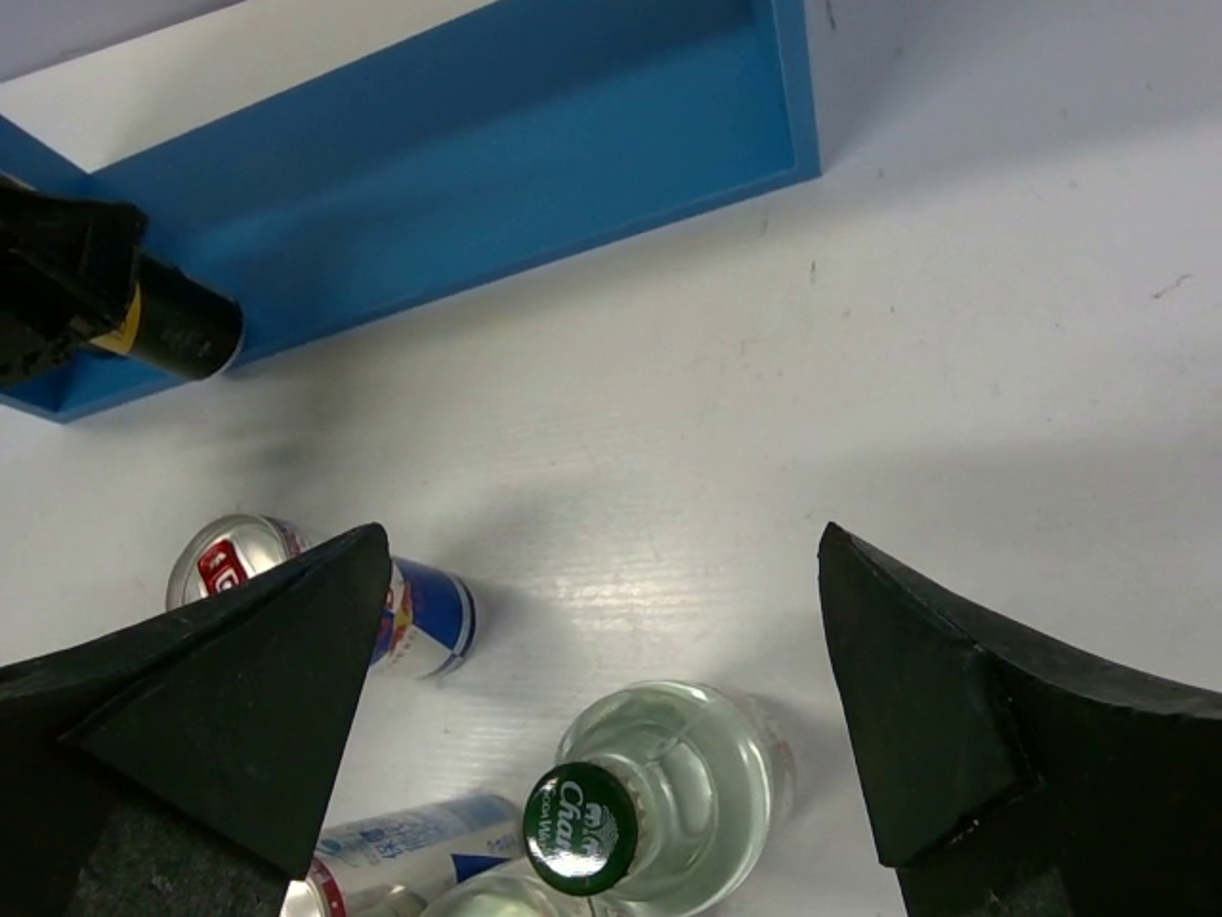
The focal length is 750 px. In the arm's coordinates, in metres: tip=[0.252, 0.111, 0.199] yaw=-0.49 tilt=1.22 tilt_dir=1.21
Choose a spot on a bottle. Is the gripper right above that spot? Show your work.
Bottle: pixel (655, 810)
Going straight down, the gripper lands at: (763, 634)
Gap right in the image ≈ -0.001 m
Gap up in the image ≈ -0.053 m
Image right, in the arm's axes = (cos(yaw), sin(yaw)) = (cos(-0.49), sin(-0.49)) = (0.882, -0.471)
Image up, in the arm's axes = (-sin(yaw), cos(yaw)) = (0.471, 0.882)
Move = gap right · image right + gap up · image up = -0.001 · (0.882, -0.471) + (-0.053) · (0.471, 0.882) = (-0.026, -0.046) m
Target = tip + move = (0.252, 0.111) + (-0.026, -0.046) = (0.226, 0.065) m
Distance to move = √((-0.026)² + (-0.046)²) = 0.053 m
Lined up (within 0.02 m)? 0.053 ≥ 0.02, so no
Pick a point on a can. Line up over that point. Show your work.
Can: pixel (426, 635)
Going straight down, the gripper lands at: (763, 634)
Gap right in the image ≈ -0.138 m
Gap up in the image ≈ -0.002 m
Image right, in the arm's axes = (cos(yaw), sin(yaw)) = (cos(-0.49), sin(-0.49)) = (0.882, -0.471)
Image up, in the arm's axes = (-sin(yaw), cos(yaw)) = (0.471, 0.882)
Move = gap right · image right + gap up · image up = -0.138 · (0.882, -0.471) + (-0.002) · (0.471, 0.882) = (-0.123, 0.063) m
Target = tip + move = (0.252, 0.111) + (-0.123, 0.063) = (0.129, 0.174) m
Distance to move = √((-0.123)² + 0.063²) = 0.138 m
Already lined up (within 0.02 m)? 0.138 ≥ 0.02, so no
